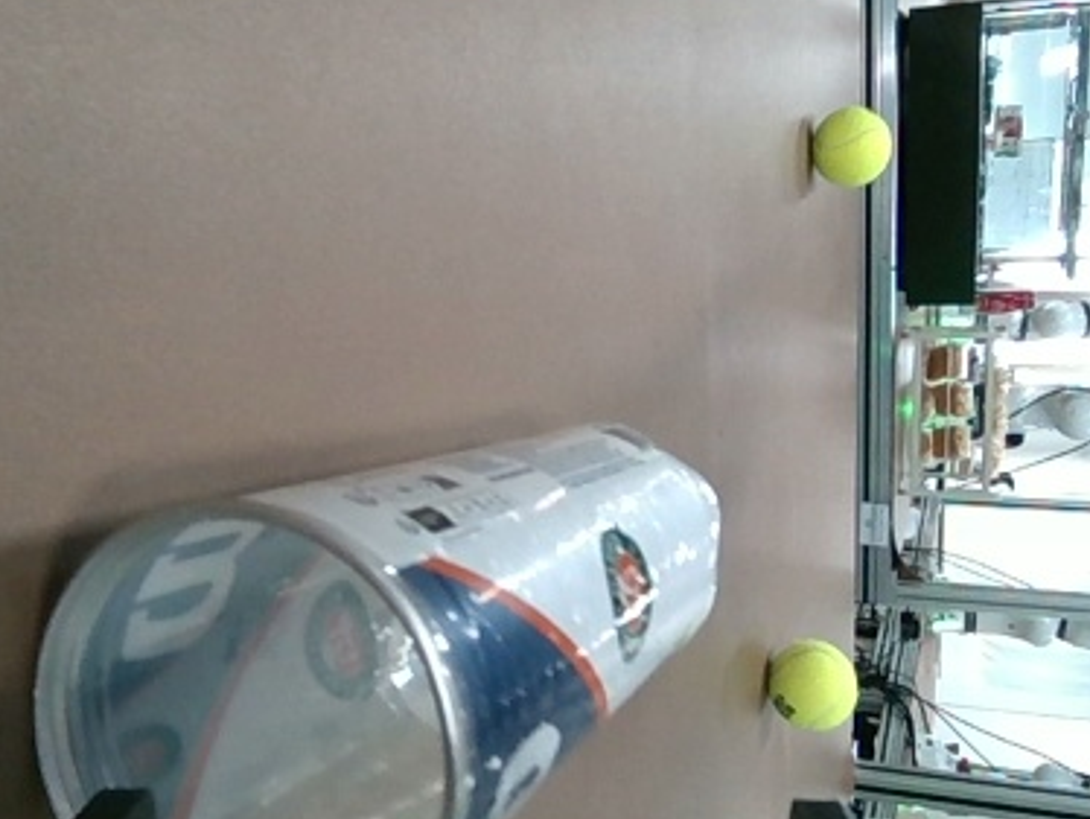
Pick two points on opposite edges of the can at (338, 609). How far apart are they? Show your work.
Real size: about 6.9 cm
Opposite edges: (231, 502), (525, 797)
Size in the image = sqrt((525 - 231)^2 + (797 - 502)^2) = 416 px
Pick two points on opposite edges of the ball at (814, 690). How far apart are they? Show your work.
Real size: about 6.8 cm
Opposite edges: (814, 639), (814, 730)
Size in the image = 730 - 639 = 91 px
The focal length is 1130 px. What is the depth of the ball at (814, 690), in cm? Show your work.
Distance = focal length * real size / size in the image = 1130 * 6.8 / 91 = 84.4 cm
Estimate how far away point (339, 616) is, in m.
0.26
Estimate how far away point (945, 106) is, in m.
1.90
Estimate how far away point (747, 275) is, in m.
0.73
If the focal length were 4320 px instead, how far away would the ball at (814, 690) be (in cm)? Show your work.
Distance = focal length * real size / size in the image = 4320 * 6.8 / 91 = 322.8 cm
